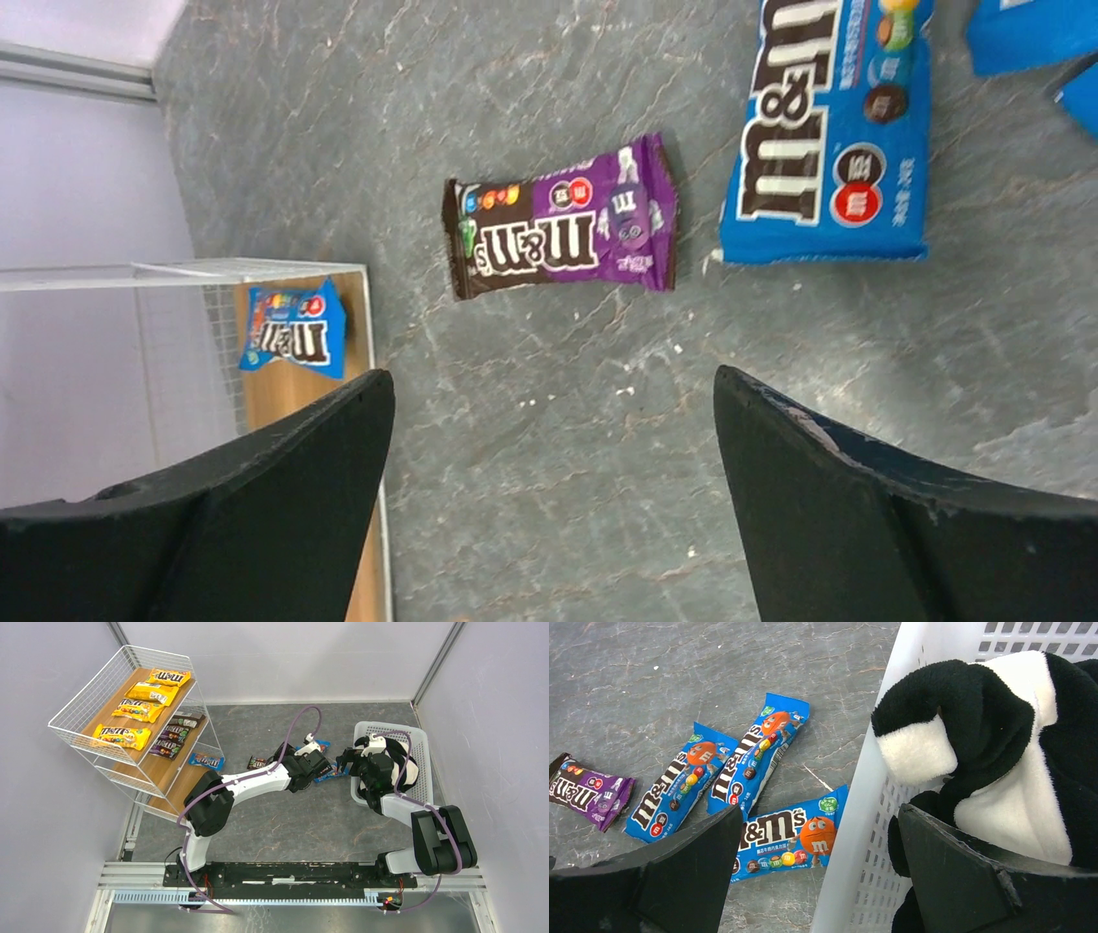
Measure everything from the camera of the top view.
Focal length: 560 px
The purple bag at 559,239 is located 4.1 in from the end effector's fingertips.
